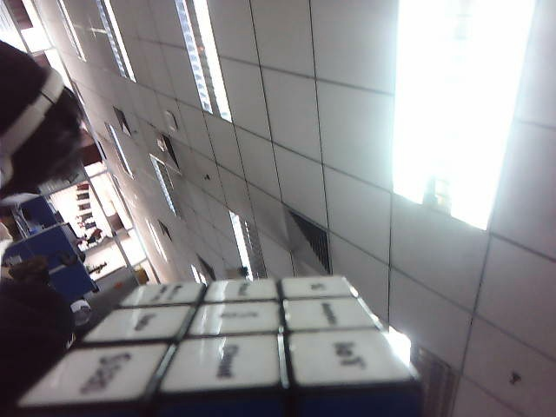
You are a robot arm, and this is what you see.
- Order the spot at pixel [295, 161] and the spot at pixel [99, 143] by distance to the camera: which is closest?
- Going with the spot at pixel [295, 161].
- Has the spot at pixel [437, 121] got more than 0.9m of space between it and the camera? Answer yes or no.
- Yes.
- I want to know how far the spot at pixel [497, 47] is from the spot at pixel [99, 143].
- Best guess: 6.1m.
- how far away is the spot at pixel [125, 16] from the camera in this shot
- About 3.9m from the camera.
